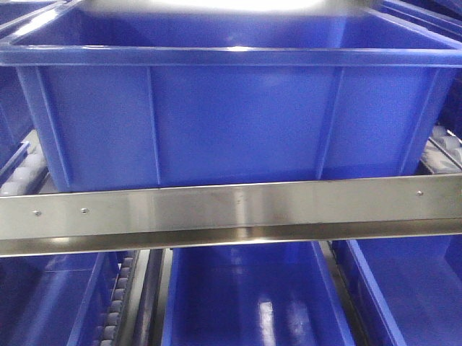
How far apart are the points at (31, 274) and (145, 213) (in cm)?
75.9
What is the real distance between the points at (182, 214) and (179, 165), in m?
0.07
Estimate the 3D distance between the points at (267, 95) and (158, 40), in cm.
35.7
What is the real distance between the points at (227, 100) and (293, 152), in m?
0.10
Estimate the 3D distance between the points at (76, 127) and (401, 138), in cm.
36.7
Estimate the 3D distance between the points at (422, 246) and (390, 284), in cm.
16.1
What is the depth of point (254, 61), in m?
0.34
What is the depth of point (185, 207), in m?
0.44
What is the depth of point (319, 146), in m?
0.41
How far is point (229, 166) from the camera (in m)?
0.42
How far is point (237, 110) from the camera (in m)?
0.38
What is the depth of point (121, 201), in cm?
42.7
